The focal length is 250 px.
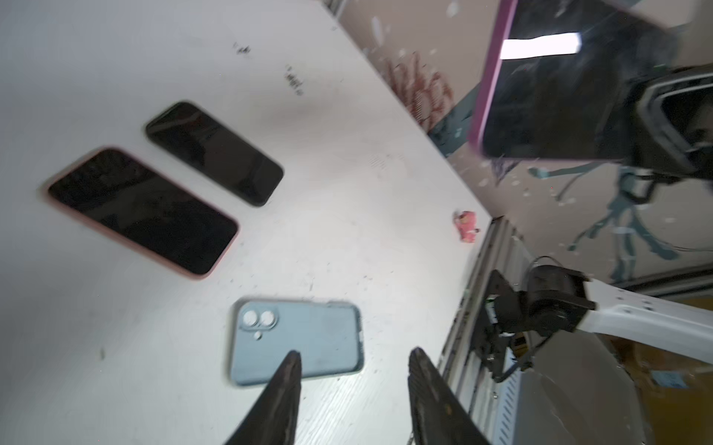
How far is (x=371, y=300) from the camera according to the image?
14.02 inches

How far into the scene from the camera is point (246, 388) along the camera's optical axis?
0.239 metres

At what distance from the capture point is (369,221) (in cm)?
41.8

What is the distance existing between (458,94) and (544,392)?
617 mm

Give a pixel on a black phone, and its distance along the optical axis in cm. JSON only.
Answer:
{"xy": [214, 152], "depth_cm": 31.3}

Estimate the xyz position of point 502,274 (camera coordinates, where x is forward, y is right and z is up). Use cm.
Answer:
(56.1, 33.0, -12.1)

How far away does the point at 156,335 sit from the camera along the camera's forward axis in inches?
8.72

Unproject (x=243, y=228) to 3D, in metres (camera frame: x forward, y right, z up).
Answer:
(0.302, -0.134, -0.013)

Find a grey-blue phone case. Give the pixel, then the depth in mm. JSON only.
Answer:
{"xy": [304, 339], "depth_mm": 285}

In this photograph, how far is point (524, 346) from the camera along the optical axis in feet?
1.598

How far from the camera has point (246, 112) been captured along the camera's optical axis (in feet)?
1.237

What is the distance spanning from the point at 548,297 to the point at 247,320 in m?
0.411

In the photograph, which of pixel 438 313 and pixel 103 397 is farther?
pixel 438 313

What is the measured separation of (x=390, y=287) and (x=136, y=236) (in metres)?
0.311

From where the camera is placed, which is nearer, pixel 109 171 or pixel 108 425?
pixel 108 425

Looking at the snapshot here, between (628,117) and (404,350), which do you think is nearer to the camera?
(628,117)

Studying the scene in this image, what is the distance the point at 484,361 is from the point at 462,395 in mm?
76

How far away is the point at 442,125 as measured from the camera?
2.236 feet

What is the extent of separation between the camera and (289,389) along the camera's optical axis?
0.244 feet
